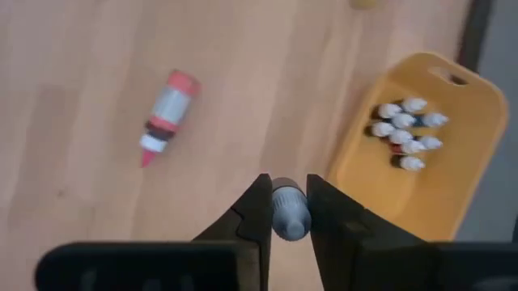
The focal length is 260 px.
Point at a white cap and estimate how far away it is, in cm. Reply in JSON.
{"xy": [403, 120], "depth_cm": 32.0}
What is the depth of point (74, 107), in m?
0.316
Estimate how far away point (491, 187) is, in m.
0.387
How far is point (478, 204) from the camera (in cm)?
38.5
